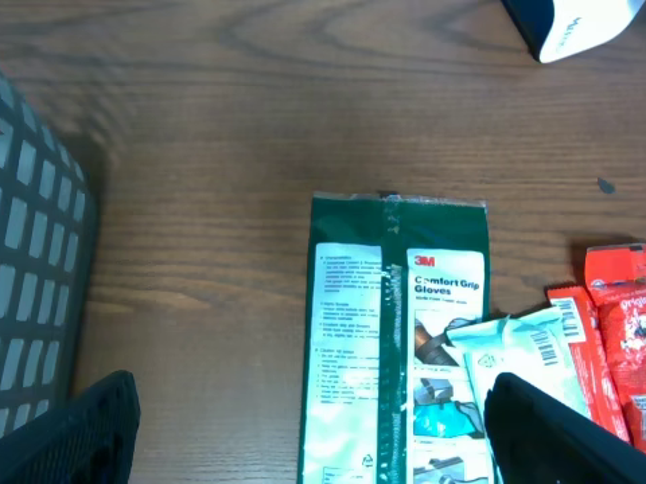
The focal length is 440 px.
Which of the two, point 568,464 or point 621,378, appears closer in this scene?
point 568,464

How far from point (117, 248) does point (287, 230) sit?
0.138 m

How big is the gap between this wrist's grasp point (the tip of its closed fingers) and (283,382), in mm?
238

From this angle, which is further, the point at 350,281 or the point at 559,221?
the point at 559,221

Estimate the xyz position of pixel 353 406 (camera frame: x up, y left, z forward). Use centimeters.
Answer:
(-11.6, -2.1, 30.8)

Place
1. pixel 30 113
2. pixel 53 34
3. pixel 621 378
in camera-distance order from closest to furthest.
pixel 30 113
pixel 621 378
pixel 53 34

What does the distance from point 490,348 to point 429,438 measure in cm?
7.5

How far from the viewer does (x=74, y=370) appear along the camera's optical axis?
32.0 centimetres

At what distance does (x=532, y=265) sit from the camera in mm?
347

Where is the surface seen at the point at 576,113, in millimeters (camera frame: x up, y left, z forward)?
(112, -220, 383)

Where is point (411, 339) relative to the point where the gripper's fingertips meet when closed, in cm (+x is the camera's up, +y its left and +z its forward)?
(-3.6, -6.7, 22.2)

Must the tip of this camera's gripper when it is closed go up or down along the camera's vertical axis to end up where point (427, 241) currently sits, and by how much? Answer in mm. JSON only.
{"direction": "up", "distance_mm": 34}

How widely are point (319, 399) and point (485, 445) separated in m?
0.115

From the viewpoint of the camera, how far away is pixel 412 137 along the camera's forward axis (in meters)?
0.376

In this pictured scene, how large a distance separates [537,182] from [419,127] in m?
0.108

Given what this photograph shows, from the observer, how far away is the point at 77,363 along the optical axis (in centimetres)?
32.2

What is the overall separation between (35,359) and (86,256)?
0.317ft

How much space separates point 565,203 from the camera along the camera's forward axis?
361 mm

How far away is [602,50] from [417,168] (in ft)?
0.690

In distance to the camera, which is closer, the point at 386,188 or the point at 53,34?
the point at 386,188

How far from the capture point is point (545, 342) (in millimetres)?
308

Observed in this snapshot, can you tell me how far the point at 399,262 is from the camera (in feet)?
1.098

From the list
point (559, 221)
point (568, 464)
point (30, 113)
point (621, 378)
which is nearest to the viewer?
point (568, 464)

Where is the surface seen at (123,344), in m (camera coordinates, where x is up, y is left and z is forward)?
(-0.078, 0.152, 0.326)

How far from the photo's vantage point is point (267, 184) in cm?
36.2

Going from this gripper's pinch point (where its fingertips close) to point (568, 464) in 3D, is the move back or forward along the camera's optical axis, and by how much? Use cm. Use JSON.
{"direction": "back", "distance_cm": 2.8}

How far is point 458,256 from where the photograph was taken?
339 millimetres
